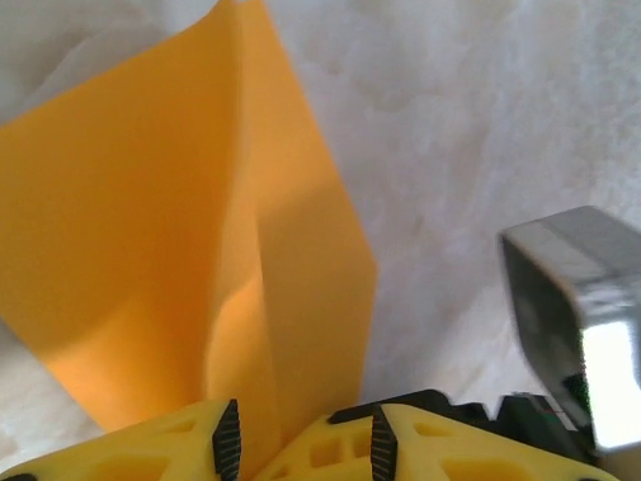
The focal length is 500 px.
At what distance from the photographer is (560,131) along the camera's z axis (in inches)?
11.66

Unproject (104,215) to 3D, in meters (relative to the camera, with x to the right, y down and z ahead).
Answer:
(-0.048, -0.006, 0.109)

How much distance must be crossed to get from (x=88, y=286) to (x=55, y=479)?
0.054m

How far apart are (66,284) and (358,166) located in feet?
0.331

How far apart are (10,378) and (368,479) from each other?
0.305ft

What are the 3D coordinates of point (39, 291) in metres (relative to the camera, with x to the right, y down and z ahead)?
(-0.059, 0.011, 0.102)

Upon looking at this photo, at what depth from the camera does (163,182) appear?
118 millimetres

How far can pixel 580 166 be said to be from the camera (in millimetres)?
327

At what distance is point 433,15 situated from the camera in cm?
19.3

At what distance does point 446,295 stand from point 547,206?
114 mm

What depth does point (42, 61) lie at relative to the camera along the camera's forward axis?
99 mm

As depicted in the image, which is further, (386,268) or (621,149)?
(621,149)

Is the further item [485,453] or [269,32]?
[269,32]

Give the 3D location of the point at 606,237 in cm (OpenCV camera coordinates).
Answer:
(6.0, -0.1, 10.6)

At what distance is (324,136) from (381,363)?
9.0 cm

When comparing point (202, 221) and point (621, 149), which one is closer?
point (202, 221)

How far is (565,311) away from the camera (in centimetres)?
9.8

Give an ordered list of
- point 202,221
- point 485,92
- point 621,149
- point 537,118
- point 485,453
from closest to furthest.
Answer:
point 485,453, point 202,221, point 485,92, point 537,118, point 621,149

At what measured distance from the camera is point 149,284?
118 millimetres

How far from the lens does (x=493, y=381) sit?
265 mm

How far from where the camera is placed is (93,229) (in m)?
0.107

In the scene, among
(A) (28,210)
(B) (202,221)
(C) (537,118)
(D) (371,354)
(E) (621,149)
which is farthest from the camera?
(E) (621,149)

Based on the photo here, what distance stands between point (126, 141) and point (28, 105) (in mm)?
20
